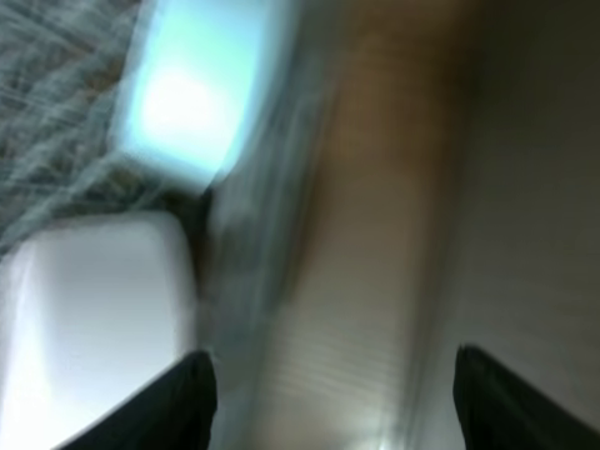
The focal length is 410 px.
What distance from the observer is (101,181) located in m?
0.313

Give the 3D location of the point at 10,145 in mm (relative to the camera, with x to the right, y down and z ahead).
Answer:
(-223, -61, 326)

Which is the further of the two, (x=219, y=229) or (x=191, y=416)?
(x=219, y=229)

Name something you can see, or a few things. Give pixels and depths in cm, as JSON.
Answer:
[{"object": "light blue bowl", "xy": [193, 93], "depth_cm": 18.0}]

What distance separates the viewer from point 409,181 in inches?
10.55

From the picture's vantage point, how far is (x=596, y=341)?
0.781 ft

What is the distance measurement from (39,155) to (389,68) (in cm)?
26.9

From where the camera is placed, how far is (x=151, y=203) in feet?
1.003

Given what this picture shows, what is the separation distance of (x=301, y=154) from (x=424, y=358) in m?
0.162

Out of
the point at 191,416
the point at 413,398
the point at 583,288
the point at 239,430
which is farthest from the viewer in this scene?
the point at 239,430

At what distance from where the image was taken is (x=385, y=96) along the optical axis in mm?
272

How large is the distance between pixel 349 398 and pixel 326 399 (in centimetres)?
1.6

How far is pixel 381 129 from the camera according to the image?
0.273 m

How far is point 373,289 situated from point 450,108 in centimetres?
13.1

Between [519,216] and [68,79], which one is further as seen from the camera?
[68,79]

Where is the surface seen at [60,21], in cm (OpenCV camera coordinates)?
(-18.2, -15.5, 31.9)

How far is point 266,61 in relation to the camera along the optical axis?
0.185 m

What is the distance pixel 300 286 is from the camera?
0.289m
